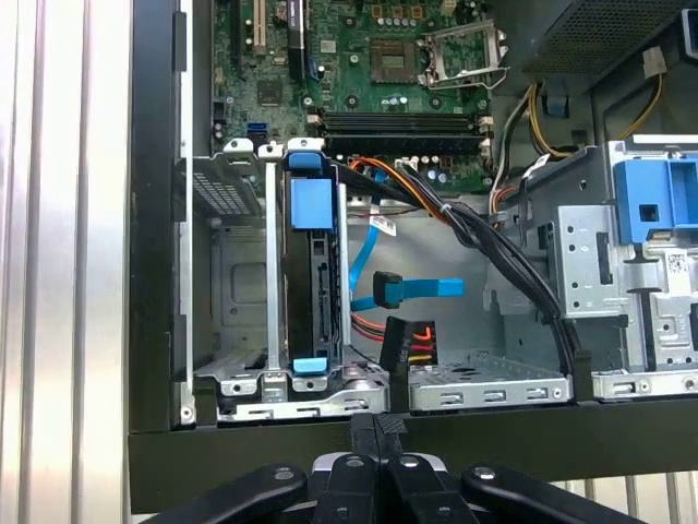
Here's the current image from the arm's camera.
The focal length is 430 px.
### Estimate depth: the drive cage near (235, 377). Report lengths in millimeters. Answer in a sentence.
The drive cage near (235, 377) sits 223 mm from the camera.

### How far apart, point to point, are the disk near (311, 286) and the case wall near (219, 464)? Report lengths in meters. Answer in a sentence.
A string stretched from the disk near (311, 286) to the case wall near (219, 464) would measure 0.094 m.

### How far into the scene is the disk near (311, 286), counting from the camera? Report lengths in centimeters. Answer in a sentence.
The disk near (311, 286) has a depth from the camera of 22.6 cm.

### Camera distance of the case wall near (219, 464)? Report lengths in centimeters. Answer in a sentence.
The camera is separated from the case wall near (219, 464) by 19.5 cm.

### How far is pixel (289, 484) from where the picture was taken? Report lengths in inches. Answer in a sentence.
Measured from the camera, pixel (289, 484) is 4.2 in away.

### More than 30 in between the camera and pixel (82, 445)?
nope

